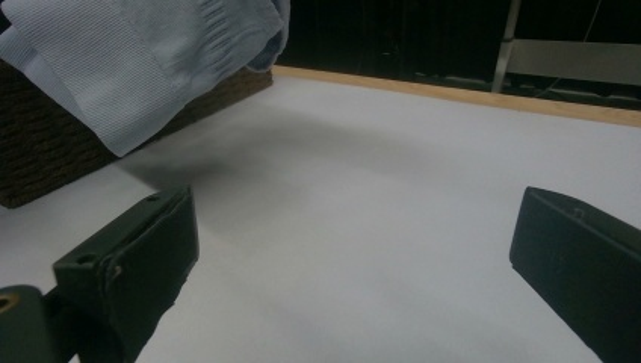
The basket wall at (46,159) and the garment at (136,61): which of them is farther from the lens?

The basket wall.

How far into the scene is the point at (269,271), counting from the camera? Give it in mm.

230 millimeters.

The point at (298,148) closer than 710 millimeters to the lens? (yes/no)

Yes.

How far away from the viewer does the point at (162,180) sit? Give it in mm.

338 millimeters.

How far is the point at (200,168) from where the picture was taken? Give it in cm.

35.0 centimeters.

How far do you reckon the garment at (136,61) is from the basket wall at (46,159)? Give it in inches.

7.8 inches.

